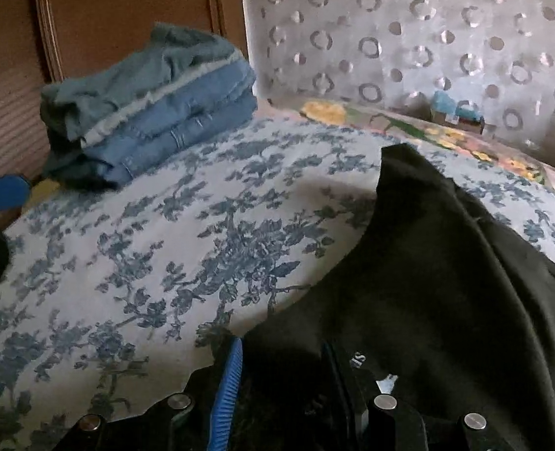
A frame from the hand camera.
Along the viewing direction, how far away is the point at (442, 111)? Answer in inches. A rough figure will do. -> roughly 59 in
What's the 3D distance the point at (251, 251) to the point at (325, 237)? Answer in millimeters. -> roughly 50 mm
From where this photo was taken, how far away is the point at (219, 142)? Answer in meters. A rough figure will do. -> roughly 0.35 m
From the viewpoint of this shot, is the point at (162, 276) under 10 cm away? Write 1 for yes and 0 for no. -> 0
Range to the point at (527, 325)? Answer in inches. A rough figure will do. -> roughly 4 in
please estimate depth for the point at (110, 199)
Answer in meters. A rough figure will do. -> roughly 0.27 m
